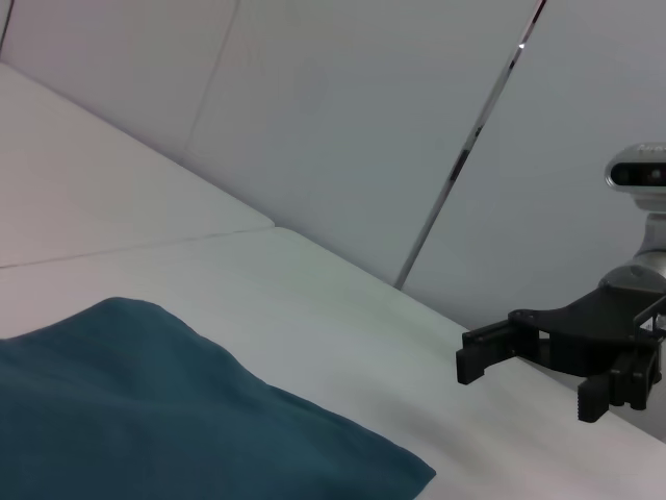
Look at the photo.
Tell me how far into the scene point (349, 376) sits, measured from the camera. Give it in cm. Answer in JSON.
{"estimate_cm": 55.9}
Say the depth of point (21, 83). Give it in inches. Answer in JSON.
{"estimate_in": 39.4}
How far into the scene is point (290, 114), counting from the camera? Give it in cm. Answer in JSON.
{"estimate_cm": 88.0}
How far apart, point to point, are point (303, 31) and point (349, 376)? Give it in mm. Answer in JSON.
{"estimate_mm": 503}
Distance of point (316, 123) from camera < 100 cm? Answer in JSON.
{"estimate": true}
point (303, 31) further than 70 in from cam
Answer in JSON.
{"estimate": false}
